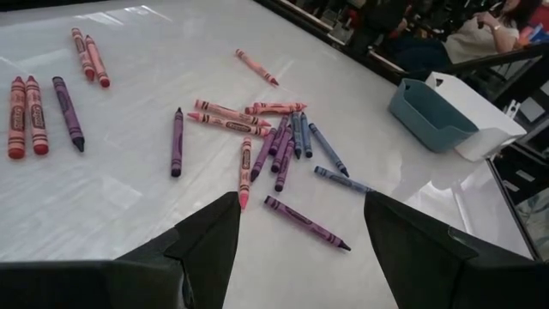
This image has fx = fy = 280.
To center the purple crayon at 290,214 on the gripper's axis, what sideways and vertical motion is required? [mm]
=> right 1 and down 73
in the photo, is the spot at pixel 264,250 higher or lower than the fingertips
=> lower
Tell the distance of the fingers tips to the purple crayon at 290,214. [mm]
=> 133
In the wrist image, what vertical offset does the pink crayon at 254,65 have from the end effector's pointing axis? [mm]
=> up 41
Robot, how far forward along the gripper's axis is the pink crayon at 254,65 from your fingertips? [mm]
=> 330
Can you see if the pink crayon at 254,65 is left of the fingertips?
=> yes
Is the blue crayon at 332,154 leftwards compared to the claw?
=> no
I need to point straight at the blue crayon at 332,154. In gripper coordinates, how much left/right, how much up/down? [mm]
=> right 56 and down 56
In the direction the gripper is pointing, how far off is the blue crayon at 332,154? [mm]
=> 215
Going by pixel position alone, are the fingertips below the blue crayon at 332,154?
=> yes
